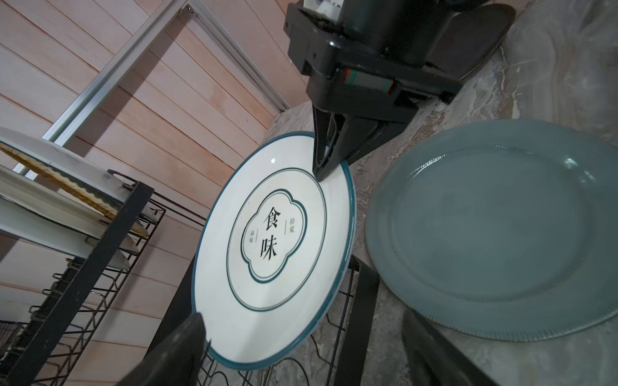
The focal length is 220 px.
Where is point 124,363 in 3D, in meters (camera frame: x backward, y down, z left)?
(-0.509, 0.363, 0.420)

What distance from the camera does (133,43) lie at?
0.49 m

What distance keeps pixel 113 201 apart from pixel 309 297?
239 millimetres

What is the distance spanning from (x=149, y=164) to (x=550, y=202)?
28.10 inches

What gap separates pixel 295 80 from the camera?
0.69 meters

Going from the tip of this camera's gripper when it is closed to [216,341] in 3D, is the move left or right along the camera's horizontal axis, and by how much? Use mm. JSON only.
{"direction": "left", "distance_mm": 72}

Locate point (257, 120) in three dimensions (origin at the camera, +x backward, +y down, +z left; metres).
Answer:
(-0.748, -0.255, 0.158)

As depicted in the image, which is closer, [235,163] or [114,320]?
[114,320]

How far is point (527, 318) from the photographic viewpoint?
17.7 cm

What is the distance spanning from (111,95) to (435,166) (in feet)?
2.22

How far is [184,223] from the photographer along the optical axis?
23.59 inches

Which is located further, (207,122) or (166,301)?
(207,122)

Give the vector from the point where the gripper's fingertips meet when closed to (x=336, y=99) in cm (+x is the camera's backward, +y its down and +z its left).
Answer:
(-1.6, -9.8, -1.8)

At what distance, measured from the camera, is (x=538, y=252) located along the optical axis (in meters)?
0.19

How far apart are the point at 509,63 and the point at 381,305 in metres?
0.34

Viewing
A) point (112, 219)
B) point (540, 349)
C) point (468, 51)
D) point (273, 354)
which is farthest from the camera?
point (468, 51)

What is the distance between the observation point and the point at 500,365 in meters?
0.18

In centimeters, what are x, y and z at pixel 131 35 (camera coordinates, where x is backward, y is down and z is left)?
(-51.8, -36.7, 40.9)

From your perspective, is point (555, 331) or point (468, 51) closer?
point (555, 331)

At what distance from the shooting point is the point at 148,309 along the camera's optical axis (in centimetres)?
54.1

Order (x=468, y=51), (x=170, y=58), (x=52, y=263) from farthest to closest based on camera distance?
1. (x=170, y=58)
2. (x=52, y=263)
3. (x=468, y=51)

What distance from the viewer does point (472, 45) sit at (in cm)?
33.3

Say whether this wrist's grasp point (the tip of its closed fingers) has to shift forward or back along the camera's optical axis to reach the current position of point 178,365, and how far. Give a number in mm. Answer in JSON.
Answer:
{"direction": "back", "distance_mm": 20}

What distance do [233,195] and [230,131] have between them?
0.48 meters

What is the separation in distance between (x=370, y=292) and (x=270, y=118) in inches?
27.04

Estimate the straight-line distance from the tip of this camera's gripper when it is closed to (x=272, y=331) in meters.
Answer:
0.08

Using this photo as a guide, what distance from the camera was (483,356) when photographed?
185 millimetres
